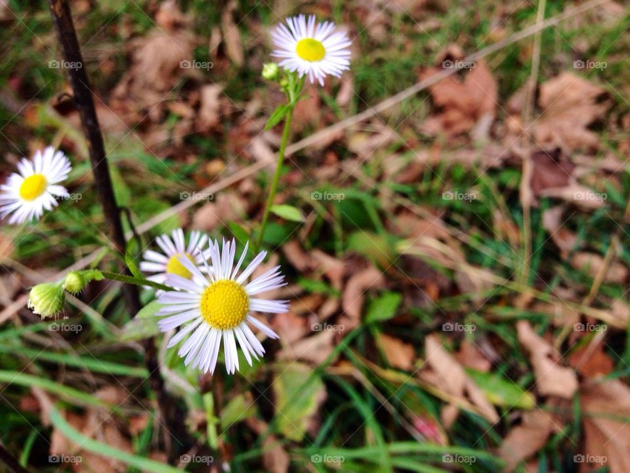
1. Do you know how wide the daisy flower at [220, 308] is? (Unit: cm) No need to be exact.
around 2 cm
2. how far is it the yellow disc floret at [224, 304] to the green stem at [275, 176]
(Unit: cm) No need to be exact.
around 2 cm
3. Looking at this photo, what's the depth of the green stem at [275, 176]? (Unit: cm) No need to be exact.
around 10 cm
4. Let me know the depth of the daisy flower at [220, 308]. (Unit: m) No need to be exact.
around 0.10 m
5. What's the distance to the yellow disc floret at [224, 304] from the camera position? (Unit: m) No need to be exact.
around 0.10 m
